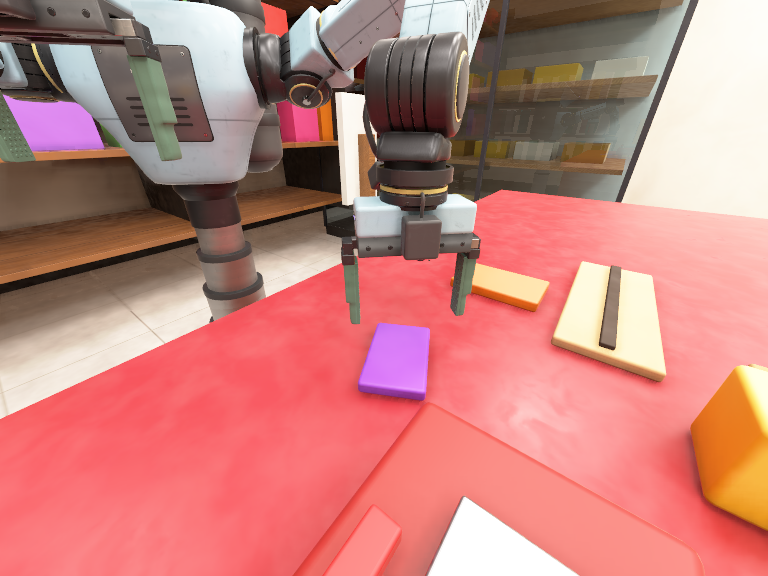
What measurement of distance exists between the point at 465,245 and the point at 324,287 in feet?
0.95

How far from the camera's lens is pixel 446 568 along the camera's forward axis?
0.387ft

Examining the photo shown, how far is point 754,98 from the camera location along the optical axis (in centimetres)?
193.7

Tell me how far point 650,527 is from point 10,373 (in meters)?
2.42

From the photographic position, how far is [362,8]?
0.42 metres

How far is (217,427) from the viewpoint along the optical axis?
0.27 m

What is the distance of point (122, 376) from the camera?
0.32 metres

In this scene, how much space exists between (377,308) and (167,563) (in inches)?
12.79

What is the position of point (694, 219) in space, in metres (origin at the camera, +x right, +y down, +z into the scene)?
(0.958, -0.211, 0.902)

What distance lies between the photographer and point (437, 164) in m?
0.24

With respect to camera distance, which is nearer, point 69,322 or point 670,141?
point 69,322

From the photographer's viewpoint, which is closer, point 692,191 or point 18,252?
point 18,252

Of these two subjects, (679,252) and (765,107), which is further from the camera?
(765,107)

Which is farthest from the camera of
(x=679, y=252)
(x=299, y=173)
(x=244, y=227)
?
(x=244, y=227)

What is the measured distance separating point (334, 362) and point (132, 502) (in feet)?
0.64

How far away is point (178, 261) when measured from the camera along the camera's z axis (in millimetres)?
2707

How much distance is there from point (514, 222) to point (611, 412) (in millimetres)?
682

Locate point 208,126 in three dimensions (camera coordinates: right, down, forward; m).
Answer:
(-0.311, -0.286, 0.518)

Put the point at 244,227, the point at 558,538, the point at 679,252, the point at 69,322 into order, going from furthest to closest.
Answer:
the point at 244,227
the point at 69,322
the point at 679,252
the point at 558,538

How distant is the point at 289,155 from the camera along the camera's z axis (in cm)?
327.7

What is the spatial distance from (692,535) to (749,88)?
317.8 centimetres

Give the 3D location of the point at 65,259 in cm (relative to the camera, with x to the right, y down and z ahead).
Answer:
(-164.5, -14.7, 151.0)

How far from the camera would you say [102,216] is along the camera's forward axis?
7.382 feet
